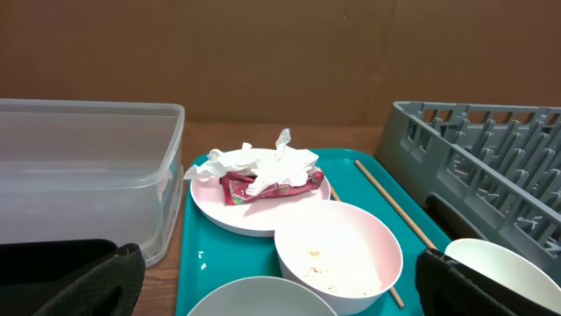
Question: Tell me whether the plate located at (x=252, y=219) is left or right of the end effector.
Answer: left

Question: Is the bowl located at (x=334, y=233) to your left, gripper-wise? True or false?
Answer: false

Question: how much further forward from the fingertips to the white napkin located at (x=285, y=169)
Answer: 26.0 centimeters

Question: Sideways distance, fingertips to the white napkin?
Answer: right by 0.5 centimeters

